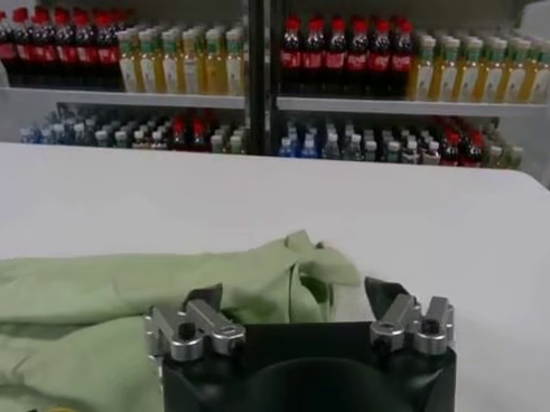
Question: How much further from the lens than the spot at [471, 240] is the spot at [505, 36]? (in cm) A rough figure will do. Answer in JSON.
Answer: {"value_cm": 78}

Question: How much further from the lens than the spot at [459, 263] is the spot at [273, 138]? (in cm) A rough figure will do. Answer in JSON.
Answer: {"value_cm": 91}

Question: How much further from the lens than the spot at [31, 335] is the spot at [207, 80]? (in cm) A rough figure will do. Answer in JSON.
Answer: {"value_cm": 99}

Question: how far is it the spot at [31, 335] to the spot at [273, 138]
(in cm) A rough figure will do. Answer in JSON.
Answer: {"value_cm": 106}

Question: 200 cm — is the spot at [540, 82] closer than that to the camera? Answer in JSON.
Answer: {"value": true}

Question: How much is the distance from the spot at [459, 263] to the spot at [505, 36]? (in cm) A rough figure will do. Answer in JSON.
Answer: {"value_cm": 116}

